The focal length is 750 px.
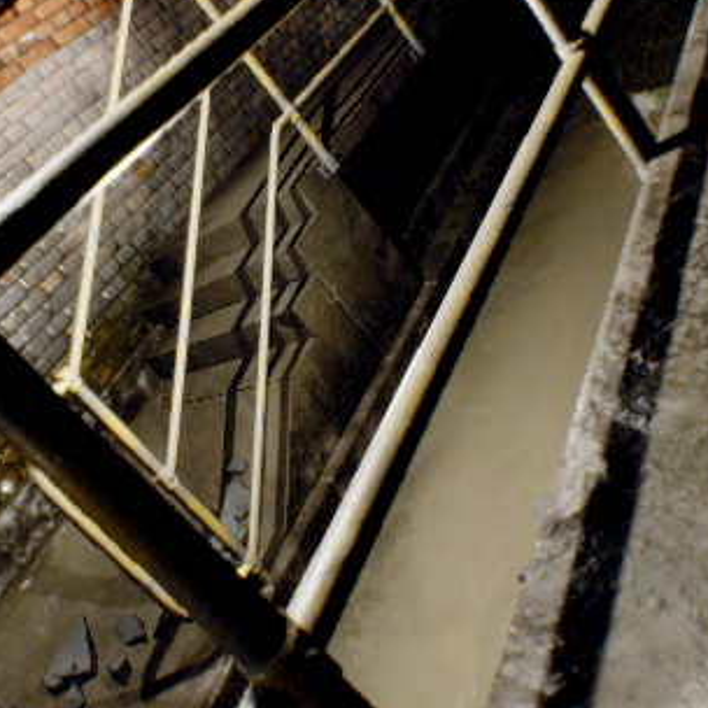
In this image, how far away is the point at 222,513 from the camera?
3214mm

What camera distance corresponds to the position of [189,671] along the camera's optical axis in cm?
274

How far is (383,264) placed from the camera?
146 inches

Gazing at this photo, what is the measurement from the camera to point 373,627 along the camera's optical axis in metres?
2.58

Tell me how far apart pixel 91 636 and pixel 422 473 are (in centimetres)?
151

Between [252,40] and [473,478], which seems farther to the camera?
[473,478]

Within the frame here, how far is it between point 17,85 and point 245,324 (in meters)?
2.02

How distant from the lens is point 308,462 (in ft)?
10.3

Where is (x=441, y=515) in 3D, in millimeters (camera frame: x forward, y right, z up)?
(2767, 279, -546)

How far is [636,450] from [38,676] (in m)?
2.85

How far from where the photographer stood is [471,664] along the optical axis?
2254 mm

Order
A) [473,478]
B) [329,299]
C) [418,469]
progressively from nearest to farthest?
1. [473,478]
2. [418,469]
3. [329,299]

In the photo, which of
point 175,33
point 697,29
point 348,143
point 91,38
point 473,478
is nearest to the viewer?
point 697,29

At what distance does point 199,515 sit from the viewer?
2700mm

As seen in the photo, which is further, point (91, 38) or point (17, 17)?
point (91, 38)

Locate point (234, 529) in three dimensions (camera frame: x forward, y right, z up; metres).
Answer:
(3.13, -0.52, -0.71)

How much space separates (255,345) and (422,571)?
138 cm

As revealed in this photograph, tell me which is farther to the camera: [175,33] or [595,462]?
[175,33]

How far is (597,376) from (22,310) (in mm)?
3336

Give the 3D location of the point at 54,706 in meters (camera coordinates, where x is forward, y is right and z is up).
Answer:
(2.93, -1.18, -1.35)

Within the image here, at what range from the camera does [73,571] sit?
11.0 ft

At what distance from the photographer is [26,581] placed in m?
3.36

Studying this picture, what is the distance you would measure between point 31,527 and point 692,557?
3.33 metres
